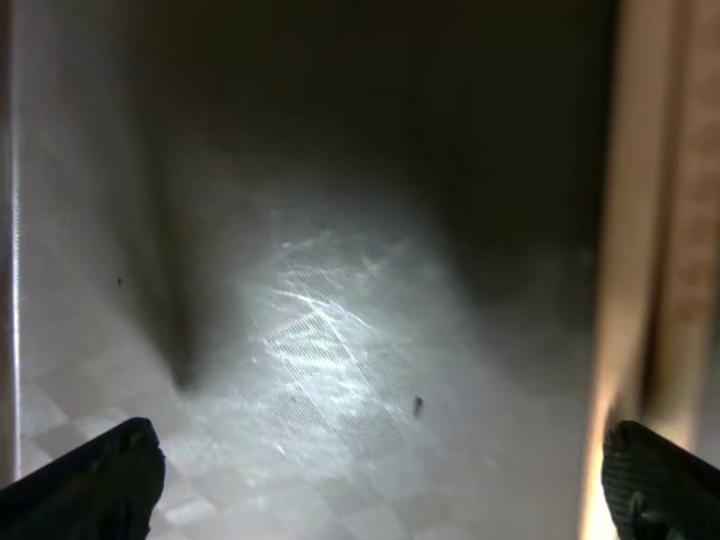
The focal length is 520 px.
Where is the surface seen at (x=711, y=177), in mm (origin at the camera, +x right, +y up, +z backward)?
(55, 15, -79)

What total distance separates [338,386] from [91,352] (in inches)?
1.96

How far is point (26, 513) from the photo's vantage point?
66mm

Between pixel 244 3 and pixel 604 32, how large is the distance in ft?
0.170

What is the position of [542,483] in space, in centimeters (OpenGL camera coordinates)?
(4.0, -4.7, -11.2)

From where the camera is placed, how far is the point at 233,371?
0.341 feet

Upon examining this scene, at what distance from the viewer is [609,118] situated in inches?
3.04

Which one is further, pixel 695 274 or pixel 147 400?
pixel 147 400

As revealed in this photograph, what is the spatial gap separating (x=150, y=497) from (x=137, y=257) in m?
0.047

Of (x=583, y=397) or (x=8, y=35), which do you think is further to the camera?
(x=583, y=397)

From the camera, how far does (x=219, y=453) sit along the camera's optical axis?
11.4 cm

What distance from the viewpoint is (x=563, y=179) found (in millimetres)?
82

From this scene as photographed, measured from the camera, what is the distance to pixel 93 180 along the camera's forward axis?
3.49 inches

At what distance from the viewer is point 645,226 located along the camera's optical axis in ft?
0.274

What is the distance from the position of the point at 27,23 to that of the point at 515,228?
0.082 meters

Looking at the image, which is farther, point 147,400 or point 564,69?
point 147,400

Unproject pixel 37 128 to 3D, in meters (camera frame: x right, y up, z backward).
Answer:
(-0.052, 0.023, -0.085)

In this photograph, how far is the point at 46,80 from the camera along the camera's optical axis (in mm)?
81

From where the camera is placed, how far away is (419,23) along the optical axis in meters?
0.074

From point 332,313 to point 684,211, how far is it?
0.062 m

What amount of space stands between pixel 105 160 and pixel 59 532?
5.6 centimetres
